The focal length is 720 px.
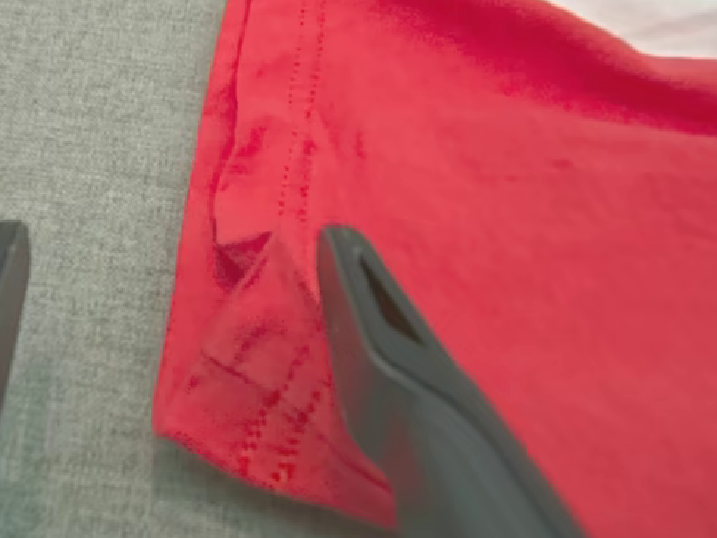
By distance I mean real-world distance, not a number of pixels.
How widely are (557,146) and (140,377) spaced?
0.330ft

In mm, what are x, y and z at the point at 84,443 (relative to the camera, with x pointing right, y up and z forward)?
(-44, -29, 112)

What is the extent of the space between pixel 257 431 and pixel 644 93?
0.121m

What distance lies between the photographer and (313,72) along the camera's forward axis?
0.161 meters

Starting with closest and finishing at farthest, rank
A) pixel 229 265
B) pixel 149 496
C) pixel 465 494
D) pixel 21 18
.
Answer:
pixel 465 494 < pixel 149 496 < pixel 229 265 < pixel 21 18

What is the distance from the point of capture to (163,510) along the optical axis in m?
0.111

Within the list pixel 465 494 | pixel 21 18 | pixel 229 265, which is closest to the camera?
pixel 465 494

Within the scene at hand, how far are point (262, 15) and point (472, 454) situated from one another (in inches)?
4.87

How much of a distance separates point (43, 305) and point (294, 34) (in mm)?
87

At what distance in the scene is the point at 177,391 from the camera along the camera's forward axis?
0.382ft

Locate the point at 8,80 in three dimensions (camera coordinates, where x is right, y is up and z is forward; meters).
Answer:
(-0.078, 0.043, 0.147)

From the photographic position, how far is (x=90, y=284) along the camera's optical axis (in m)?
0.126

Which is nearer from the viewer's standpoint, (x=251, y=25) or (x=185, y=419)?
(x=185, y=419)

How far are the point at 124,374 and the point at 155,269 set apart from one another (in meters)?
0.022

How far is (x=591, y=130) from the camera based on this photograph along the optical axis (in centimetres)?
17.1

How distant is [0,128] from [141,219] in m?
0.039

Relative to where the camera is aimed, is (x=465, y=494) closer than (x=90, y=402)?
Yes

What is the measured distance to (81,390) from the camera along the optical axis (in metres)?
0.116

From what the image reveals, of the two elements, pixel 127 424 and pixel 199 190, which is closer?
pixel 127 424

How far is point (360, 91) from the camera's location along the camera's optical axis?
0.535 feet

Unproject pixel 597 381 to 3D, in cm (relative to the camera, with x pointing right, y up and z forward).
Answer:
(3.8, -1.8, 13.7)

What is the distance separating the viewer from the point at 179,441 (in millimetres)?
115

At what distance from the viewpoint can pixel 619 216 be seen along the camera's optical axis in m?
0.159
